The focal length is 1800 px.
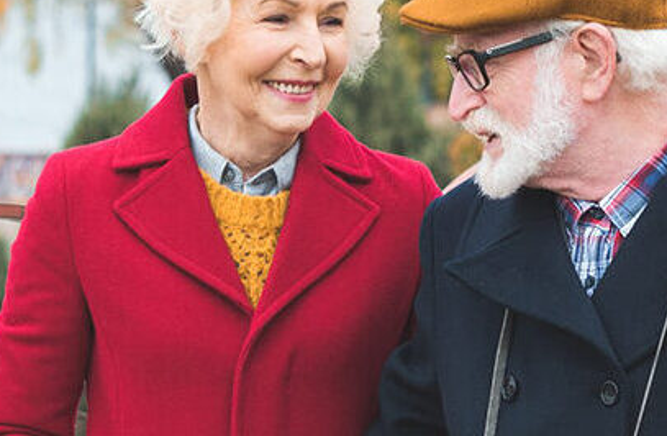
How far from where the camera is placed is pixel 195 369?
2237 millimetres

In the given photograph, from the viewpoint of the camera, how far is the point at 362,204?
2.33 metres

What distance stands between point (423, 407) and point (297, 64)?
46 centimetres

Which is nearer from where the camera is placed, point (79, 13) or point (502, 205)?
point (502, 205)

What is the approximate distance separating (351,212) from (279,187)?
0.36 feet

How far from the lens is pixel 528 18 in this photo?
6.86ft

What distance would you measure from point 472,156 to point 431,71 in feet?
40.6

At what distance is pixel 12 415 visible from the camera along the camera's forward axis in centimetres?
231

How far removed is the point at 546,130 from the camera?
6.87 ft

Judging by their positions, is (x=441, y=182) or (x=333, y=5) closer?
(x=333, y=5)

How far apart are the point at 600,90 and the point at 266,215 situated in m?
0.49

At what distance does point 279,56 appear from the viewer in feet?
7.33

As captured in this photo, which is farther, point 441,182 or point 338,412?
point 441,182

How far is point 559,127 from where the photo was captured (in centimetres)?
209

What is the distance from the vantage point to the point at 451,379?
7.16 ft

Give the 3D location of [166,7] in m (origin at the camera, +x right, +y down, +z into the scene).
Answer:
(-0.21, -0.27, 2.30)

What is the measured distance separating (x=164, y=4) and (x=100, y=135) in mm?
12529

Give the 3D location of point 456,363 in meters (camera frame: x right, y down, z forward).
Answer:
(0.15, 0.18, 2.18)

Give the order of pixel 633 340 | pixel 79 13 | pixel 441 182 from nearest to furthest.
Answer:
pixel 633 340 < pixel 441 182 < pixel 79 13

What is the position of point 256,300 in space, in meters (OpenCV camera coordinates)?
(-0.10, 0.11, 2.29)

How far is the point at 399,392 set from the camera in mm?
2250

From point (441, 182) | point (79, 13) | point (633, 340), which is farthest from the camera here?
point (79, 13)

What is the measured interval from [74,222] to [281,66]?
1.10 ft
